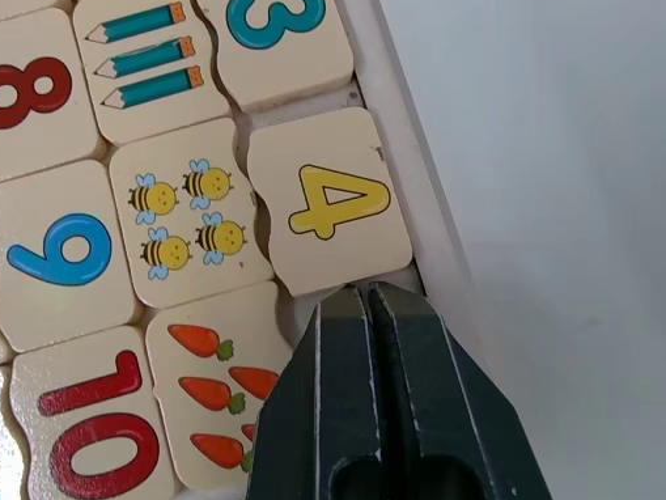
The distance between the lens and pixel (330, 66) is 11.1 centimetres.
Looking through the camera, pixel (213, 372) is about 10.0 centimetres away.
Looking through the camera, pixel (491, 100) is about 11.3 centimetres away.
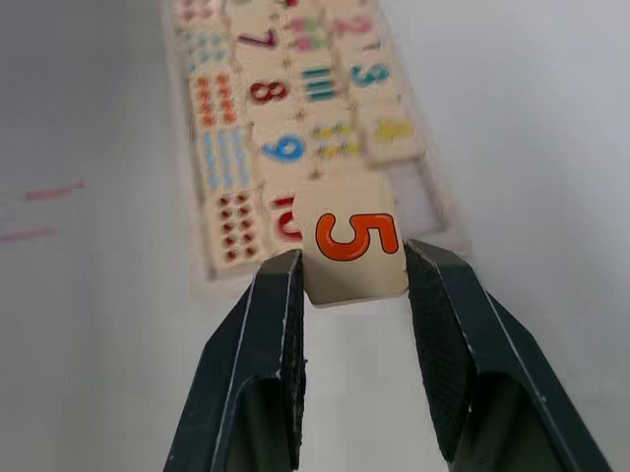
The distance between the lens and pixel (439, 301) is 7.4 centimetres.
Looking through the camera, pixel (468, 219) is about 19.0 centimetres away.
Looking through the camera, pixel (478, 352) is about 6.1 centimetres away.
